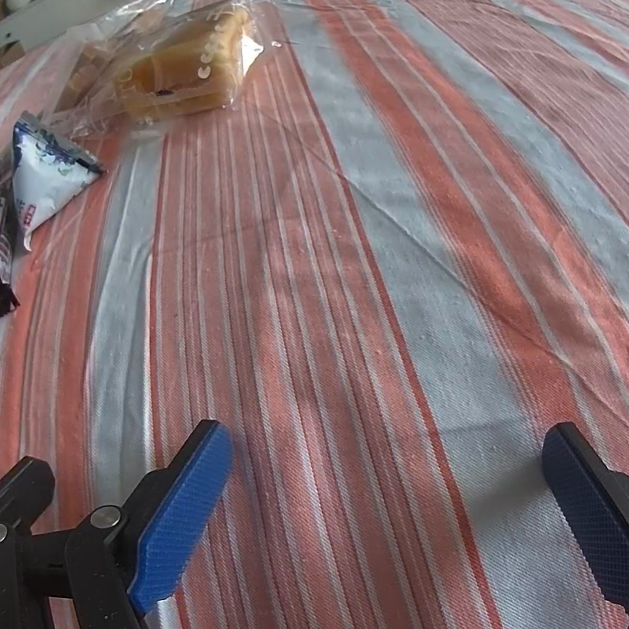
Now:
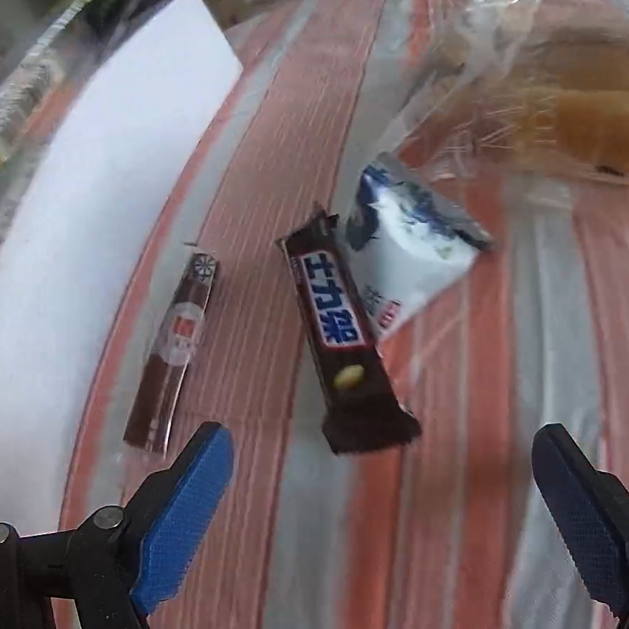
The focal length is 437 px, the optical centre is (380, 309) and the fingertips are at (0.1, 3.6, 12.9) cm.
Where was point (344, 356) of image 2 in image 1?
out of view
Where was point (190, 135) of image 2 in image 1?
out of view
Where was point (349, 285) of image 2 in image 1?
[8, 208]
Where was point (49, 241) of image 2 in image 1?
out of view
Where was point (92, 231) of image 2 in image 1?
out of view
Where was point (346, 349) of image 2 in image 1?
out of view
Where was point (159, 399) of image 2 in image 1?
out of view
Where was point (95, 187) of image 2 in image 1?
out of view
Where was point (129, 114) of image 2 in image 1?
out of view
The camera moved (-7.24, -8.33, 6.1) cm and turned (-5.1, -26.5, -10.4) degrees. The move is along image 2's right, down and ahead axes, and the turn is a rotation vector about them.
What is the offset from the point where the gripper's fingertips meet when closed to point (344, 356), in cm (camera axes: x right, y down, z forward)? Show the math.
Match in image 1: out of view, so can't triangulate
Depth ≈ 13.7 cm
Right of the camera = (x - centre x) * depth / focal length = (344 - 380) * 13.7 / 437 = -1.1 cm
Down from the camera = (y - centre y) * depth / focal length = (356 - 309) * 13.7 / 437 = 1.5 cm
Offset = (right, down, depth) - fingertips = (-1.1, 1.5, 13.7) - (0.1, 3.6, 12.9) = (-1.2, -2.1, 0.8) cm
Would closing now pinch that exact spot? no
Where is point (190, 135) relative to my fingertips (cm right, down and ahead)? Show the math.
Match in image 1: out of view, so can't triangulate
Depth ≈ 27.8 cm
Right of the camera ≈ -13.8 cm
Down from the camera ≈ -12.6 cm
Offset = (right, down, depth) - fingertips = (-13.8, -12.6, 27.8) - (0.1, 3.6, 12.9) = (-13.9, -16.2, 14.9) cm
Would closing now pinch that exact spot? no
